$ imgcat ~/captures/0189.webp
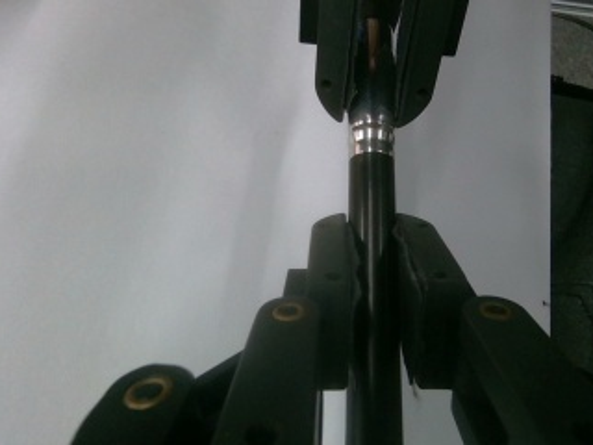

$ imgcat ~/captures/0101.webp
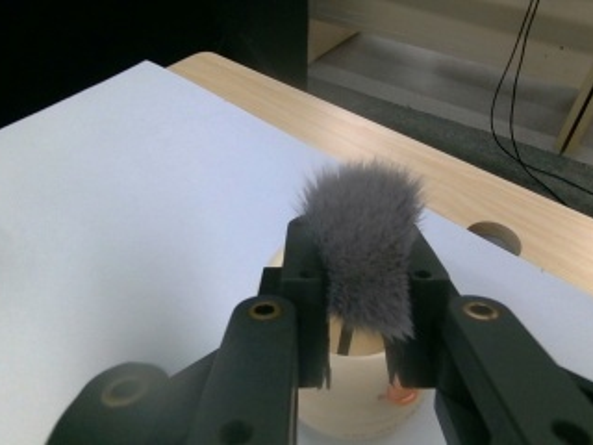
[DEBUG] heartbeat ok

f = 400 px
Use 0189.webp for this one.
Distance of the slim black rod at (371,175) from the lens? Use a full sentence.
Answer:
Looking through the camera, the slim black rod at (371,175) is about 3.6 inches away.
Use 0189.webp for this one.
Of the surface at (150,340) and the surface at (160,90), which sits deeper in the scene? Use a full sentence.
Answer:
Of the surface at (150,340) and the surface at (160,90), the one farther from the camera is the surface at (160,90).
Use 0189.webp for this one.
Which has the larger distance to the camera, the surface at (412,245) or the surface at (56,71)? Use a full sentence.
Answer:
As for the surface at (412,245) and the surface at (56,71), the farther away is the surface at (56,71).
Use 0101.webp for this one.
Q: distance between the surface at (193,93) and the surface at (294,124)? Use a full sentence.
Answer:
Measured in 3D, the distance from the surface at (193,93) to the surface at (294,124) is 5.6 inches.
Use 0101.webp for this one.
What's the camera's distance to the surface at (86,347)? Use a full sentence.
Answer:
In camera coordinates, the surface at (86,347) has a depth of 12.0 inches.
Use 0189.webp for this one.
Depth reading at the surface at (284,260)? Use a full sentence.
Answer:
The distance from the camera to the surface at (284,260) is 6.7 inches.
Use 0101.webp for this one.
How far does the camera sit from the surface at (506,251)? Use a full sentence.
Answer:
The camera sees the surface at (506,251) at a depth of 12.8 inches.
